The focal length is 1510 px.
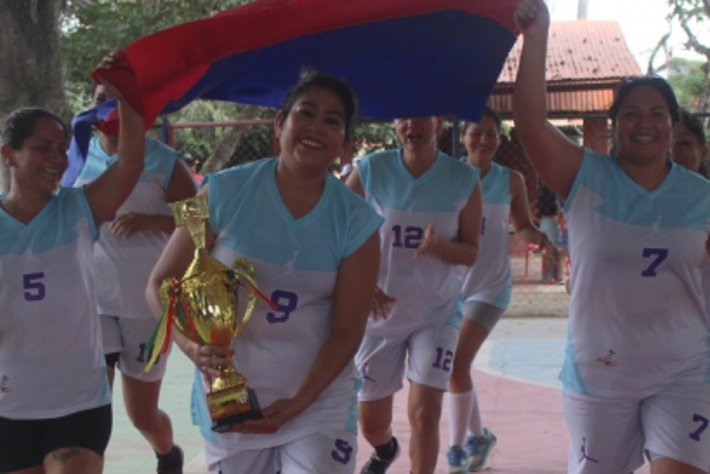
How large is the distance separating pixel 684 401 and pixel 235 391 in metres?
1.55

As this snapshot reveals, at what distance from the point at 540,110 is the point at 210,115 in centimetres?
2579

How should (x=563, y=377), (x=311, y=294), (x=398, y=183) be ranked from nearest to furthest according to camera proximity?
(x=311, y=294), (x=563, y=377), (x=398, y=183)

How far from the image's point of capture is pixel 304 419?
4.19m

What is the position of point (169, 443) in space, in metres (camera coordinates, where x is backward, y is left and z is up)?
(-6.82, 0.84, -0.94)

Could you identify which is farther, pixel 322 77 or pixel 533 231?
pixel 533 231

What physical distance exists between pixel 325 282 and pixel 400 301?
2.59 m

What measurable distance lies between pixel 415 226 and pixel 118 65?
7.86ft

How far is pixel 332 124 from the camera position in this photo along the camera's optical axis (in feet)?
14.2

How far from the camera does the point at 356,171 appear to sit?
7112 mm

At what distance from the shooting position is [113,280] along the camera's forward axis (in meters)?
6.49

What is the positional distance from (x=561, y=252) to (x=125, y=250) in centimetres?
1626

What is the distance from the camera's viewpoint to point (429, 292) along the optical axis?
22.5ft

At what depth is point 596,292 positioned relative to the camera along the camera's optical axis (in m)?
4.88

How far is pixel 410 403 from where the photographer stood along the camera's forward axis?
691cm

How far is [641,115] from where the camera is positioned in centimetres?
488

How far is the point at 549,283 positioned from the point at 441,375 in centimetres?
1561

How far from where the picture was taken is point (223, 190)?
4.32 meters

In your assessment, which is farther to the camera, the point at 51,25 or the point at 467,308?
the point at 51,25

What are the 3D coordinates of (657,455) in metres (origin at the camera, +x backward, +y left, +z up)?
(-4.84, -0.97, -0.70)

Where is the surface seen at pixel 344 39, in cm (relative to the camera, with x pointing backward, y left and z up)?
(-510, 4, 66)

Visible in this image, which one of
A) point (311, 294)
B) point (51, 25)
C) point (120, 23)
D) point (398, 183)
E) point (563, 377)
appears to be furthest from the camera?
point (120, 23)

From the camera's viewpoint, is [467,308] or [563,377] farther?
[467,308]
